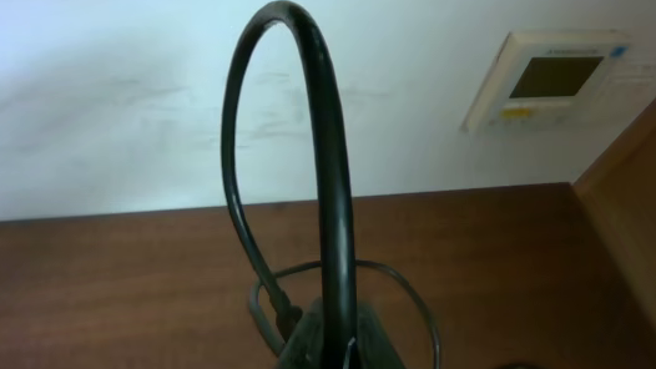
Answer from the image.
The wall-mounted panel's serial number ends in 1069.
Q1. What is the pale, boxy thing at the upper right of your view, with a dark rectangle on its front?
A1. A wall-mounted panel with a screen

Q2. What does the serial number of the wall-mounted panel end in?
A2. 1069

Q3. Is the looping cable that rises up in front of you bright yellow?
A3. No, the looping cable is black.

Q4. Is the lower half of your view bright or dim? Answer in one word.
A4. Dim

Q5. delta depth the spot at (215, 222) vs the spot at (462, 90)? In centimeters, please. Digits only.
A5. 10.3

